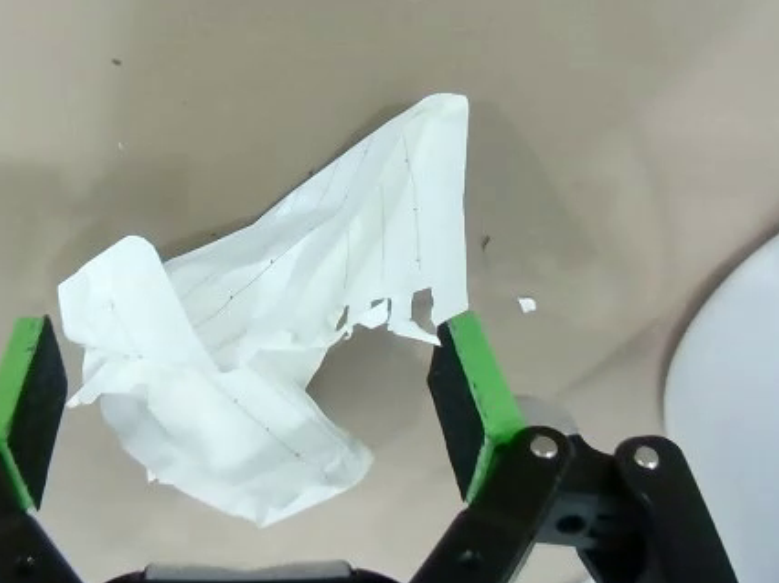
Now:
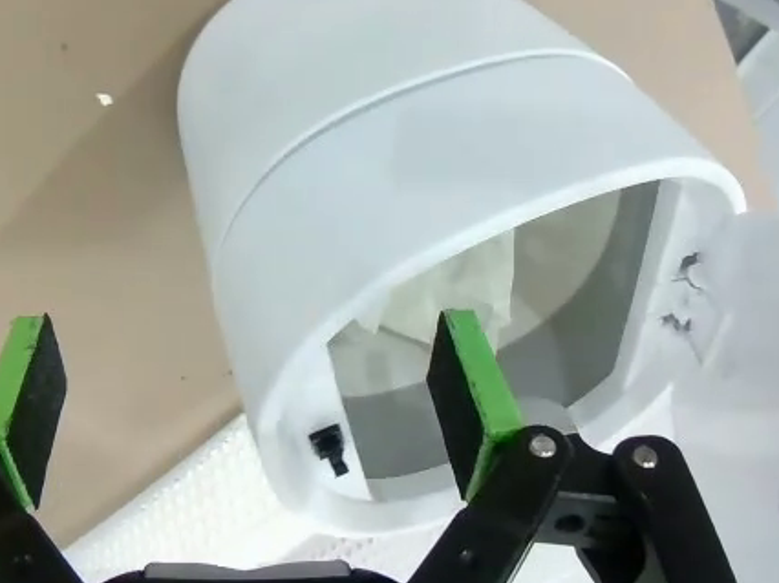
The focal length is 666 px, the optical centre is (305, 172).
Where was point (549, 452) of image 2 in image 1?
on the gripper
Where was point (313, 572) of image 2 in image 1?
on the gripper
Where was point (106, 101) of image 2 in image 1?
[534, 312]
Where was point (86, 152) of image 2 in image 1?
hidden
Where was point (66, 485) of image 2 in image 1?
out of view
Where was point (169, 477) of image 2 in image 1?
out of view
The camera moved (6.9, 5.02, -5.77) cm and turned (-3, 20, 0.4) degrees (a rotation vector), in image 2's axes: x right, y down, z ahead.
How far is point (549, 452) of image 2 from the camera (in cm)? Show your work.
In image 1: it moves with the camera, so can't triangulate
Estimated depth ≈ 9.6 cm
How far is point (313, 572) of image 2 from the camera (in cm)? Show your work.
In image 1: it moves with the camera, so can't triangulate
Estimated depth ≈ 7.8 cm
